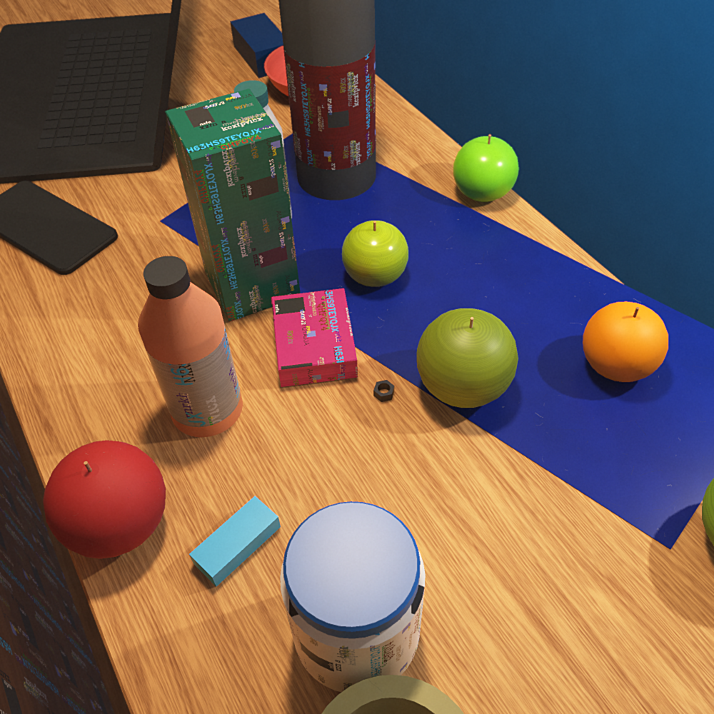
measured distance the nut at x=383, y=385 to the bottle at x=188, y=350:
0.182 meters
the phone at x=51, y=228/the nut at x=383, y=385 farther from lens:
The phone
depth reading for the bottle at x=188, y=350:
0.545 meters
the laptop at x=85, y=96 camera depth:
0.940 meters
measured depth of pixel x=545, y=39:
1.179 meters
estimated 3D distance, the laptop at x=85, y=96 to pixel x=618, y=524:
0.790 meters
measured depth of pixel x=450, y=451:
0.613 meters
